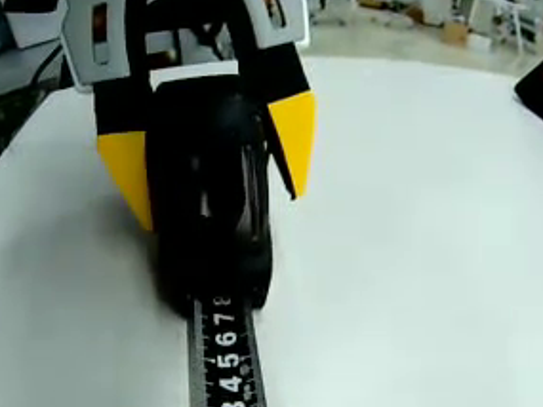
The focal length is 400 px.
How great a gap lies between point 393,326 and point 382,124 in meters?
0.206

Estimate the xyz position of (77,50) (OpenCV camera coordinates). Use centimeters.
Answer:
(-7.6, -6.5, 14.2)

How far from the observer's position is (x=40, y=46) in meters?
1.053

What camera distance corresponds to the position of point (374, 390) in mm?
142

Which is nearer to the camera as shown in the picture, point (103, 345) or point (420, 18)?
point (103, 345)

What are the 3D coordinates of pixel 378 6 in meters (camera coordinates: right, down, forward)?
(1.232, -2.306, 4.161)

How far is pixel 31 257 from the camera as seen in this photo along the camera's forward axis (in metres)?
0.208

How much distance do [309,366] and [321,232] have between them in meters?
0.082

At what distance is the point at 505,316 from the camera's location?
0.169 m

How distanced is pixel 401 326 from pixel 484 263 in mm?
71

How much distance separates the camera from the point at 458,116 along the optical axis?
354 mm

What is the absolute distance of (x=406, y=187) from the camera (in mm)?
254

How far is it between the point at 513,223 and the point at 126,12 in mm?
243

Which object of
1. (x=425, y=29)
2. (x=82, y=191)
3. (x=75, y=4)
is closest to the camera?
(x=75, y=4)

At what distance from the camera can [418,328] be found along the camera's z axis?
16.6 centimetres

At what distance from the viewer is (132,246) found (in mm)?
213

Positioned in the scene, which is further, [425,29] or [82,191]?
[425,29]

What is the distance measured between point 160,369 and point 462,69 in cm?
52.4

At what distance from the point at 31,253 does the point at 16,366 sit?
81 millimetres

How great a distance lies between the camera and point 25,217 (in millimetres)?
241

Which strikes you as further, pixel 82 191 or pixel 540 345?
pixel 82 191

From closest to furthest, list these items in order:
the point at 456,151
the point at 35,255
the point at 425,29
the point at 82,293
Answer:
the point at 82,293, the point at 35,255, the point at 456,151, the point at 425,29

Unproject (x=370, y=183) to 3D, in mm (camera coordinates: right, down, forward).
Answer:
(64, -14, 257)
